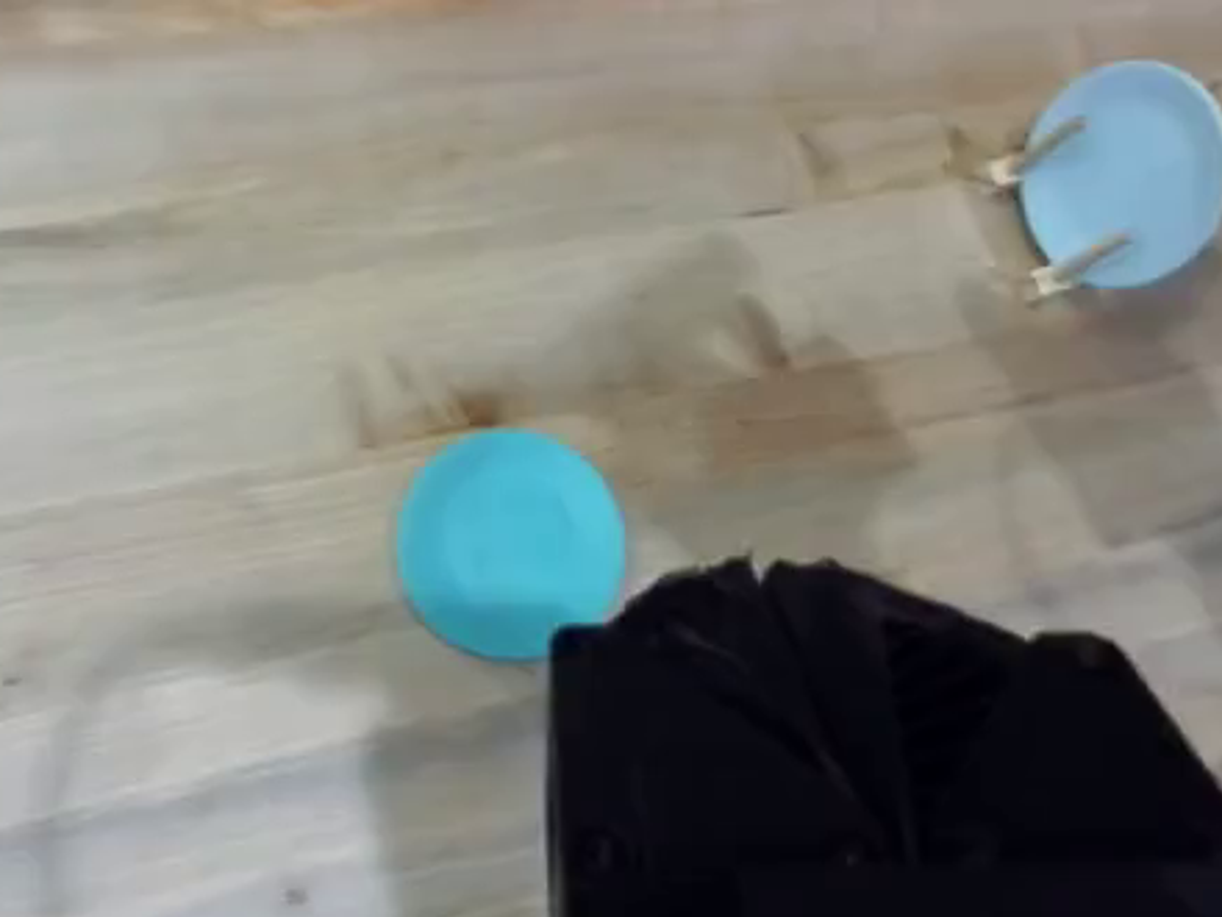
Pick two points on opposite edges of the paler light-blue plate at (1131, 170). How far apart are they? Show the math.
Actual size ≈ 11.5 cm
Opposite edges: (1074, 79), (1165, 276)
Apparent size = sqrt((1165 - 1074)^2 + (276 - 79)^2) = 217 px
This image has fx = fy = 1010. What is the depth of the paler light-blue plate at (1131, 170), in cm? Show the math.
Depth = focal length * actual size / apparent size = 1010 * 11.5 / 217 = 53.5 cm
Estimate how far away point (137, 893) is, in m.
0.46
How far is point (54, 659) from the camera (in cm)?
46.4
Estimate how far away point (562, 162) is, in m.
0.55
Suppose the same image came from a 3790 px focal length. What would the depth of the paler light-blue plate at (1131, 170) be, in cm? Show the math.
Depth = focal length * actual size / apparent size = 3790 * 11.5 / 217 = 200.9 cm
